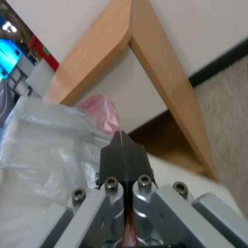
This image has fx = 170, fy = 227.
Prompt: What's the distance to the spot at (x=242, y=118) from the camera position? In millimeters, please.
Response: 593mm

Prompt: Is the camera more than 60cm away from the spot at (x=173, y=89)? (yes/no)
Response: No

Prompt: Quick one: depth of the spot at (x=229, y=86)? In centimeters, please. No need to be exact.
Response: 68cm

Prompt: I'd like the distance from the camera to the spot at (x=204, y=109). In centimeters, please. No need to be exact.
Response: 70cm

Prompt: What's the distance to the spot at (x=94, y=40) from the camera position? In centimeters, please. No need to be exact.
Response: 46cm

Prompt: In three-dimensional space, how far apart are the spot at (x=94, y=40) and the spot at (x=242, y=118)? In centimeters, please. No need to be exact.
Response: 52cm

